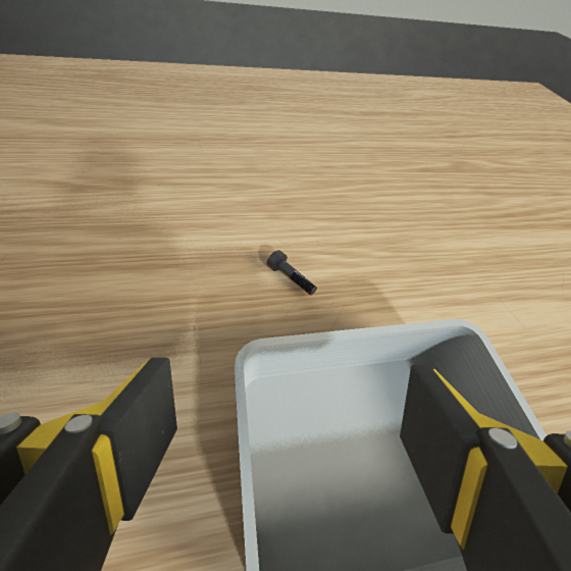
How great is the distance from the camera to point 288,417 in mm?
160

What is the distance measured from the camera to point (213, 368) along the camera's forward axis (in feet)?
0.574

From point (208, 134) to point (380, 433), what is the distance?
1.085 feet

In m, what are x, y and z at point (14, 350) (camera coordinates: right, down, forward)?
(-0.156, 0.037, 0.170)

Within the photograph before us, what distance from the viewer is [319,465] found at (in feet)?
0.486

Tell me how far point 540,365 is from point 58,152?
1.434 ft

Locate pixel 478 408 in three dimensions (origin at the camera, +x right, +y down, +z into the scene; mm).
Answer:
(101, 64, 155)

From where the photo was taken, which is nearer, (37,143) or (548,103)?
(37,143)

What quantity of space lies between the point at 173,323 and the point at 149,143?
0.220 meters

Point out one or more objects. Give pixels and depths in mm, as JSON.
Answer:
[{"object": "tray", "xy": [351, 444], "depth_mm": 155}, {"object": "bolt", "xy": [295, 276], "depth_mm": 209}]

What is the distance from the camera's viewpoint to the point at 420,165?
0.333 m

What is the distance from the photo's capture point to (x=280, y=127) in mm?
353

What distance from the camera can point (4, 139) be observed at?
28.7cm

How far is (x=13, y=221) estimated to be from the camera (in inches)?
8.93

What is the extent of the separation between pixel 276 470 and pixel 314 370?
0.181 feet

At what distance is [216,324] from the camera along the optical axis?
0.192 m

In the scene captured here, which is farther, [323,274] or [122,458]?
[323,274]

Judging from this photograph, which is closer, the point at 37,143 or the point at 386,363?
the point at 386,363
